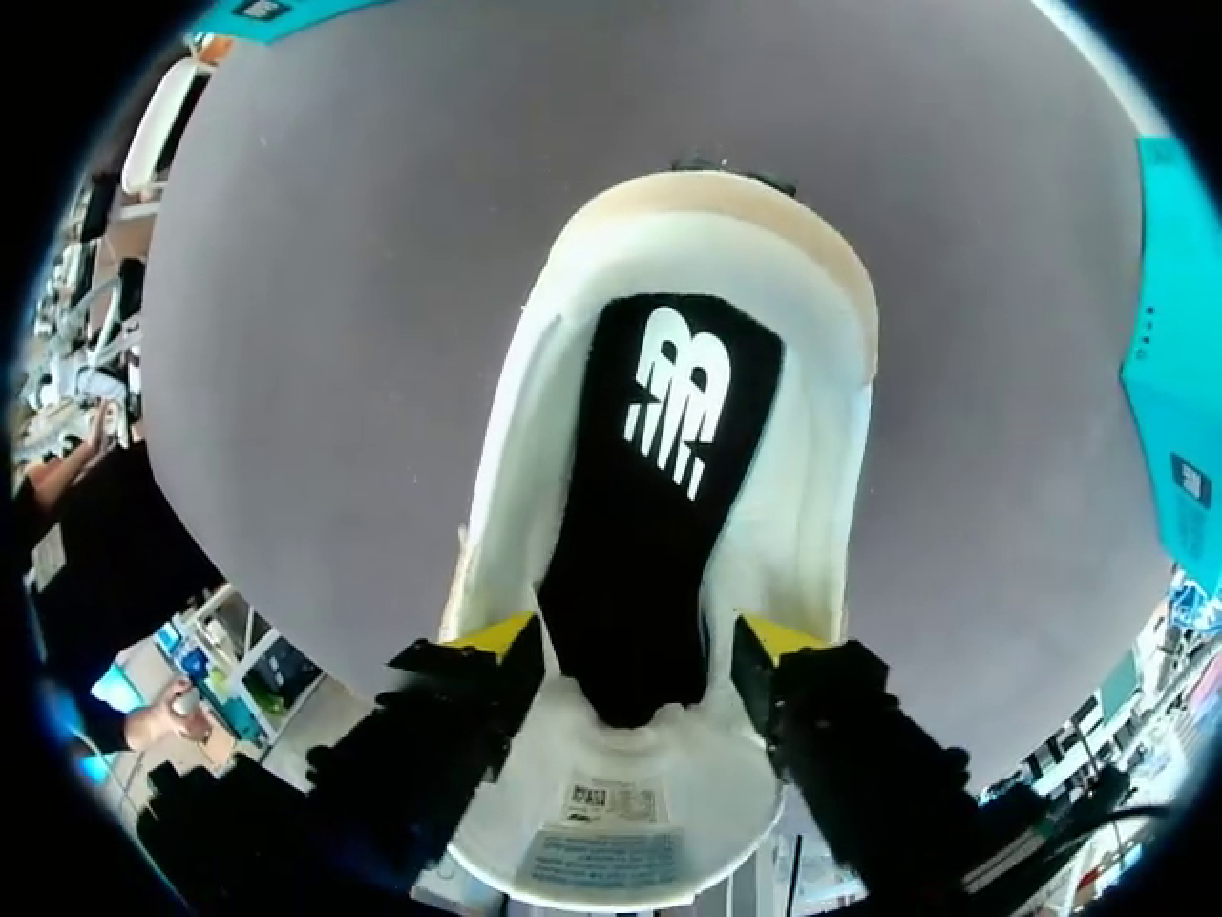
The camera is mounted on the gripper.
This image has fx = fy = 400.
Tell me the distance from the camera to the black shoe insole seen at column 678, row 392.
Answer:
122 mm.
